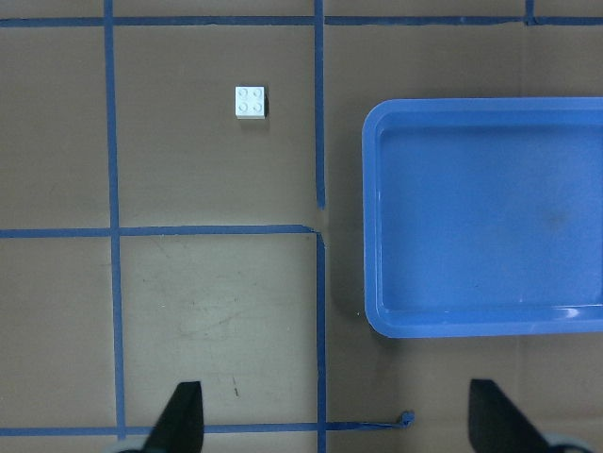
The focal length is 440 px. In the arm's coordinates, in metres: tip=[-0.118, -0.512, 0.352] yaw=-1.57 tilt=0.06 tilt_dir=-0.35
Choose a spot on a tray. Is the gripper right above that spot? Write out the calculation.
Tray: at (484, 188)
Going straight down, the gripper lands at: (308, 261)
Offset right in the picture: about 0.211 m
Offset up in the picture: about 0.086 m
Picture right, in the arm's axes = (cos(yaw), sin(yaw)) = (cos(-1.57), sin(-1.57)) = (0.001, -1.000)
Picture up, in the arm's axes = (-sin(yaw), cos(yaw)) = (1.000, 0.001)
Move = offset right * picture right + offset up * picture up = 0.211 * (0.001, -1.000) + 0.086 * (1.000, 0.001) = (0.086, -0.211) m
New position = tip + move = (-0.118, -0.512) + (0.086, -0.211) = (-0.032, -0.723) m
Length of the move = sqrt(0.086^2 + (-0.211)^2) = 0.228 m
Lined up (within 0.02 m)? 0.228 >= 0.02, so no
